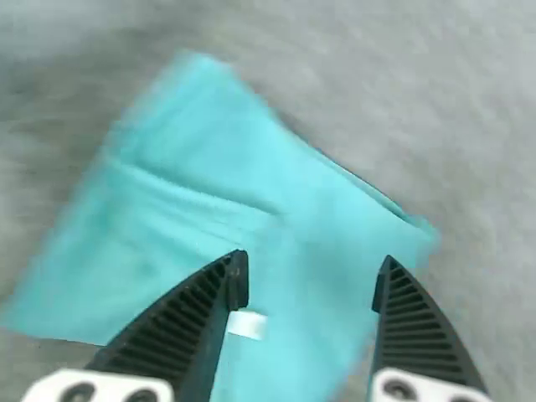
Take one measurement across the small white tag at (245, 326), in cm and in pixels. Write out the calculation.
Physical size ≈ 1.4 cm
Endpoints: (243, 336), (249, 312)
Size in the image = √((249 − 243)² + (336 − 312)²) = 25 px
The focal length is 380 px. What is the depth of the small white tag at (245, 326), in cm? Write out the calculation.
Distance = focal length × physical size / size in the image = 380 × 1.4 / 25 = 21.3 cm
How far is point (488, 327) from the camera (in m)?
0.228
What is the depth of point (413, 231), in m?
0.221
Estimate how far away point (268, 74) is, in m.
0.209
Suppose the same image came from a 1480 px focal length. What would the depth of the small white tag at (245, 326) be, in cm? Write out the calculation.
Distance = focal length × physical size / size in the image = 1480 × 1.4 / 25 = 82.9 cm
